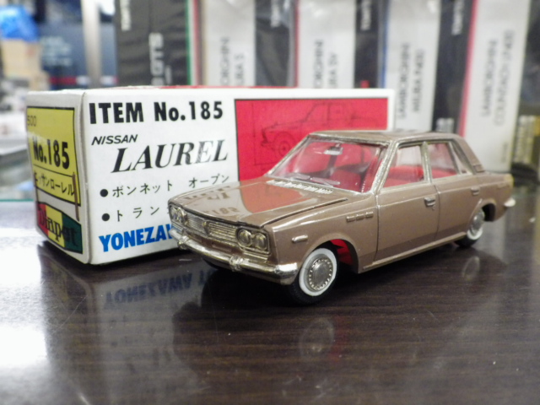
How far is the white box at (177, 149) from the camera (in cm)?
19.0
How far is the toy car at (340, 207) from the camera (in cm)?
14.7
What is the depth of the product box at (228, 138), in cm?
19.0
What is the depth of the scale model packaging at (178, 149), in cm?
19.0
